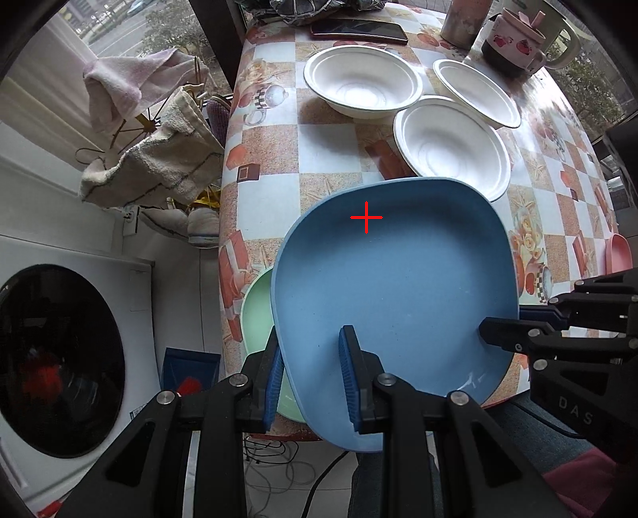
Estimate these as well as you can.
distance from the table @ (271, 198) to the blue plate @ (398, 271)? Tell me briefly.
Best guess: 13.4 centimeters.
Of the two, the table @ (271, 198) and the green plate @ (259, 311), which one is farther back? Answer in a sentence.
The table lies farther out.
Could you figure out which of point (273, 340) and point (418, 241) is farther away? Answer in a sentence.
Point (418, 241) is the more distant one.
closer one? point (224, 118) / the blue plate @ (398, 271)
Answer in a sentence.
I'd say the blue plate @ (398, 271).
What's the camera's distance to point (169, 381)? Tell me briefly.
Roughly 69.2 centimeters.
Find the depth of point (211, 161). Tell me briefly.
37.5 centimeters, roughly.
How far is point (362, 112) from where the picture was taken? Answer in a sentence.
It's roughly 18.4 centimeters from the lens.
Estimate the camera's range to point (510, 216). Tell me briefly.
Roughly 20.3 centimeters from the viewpoint.
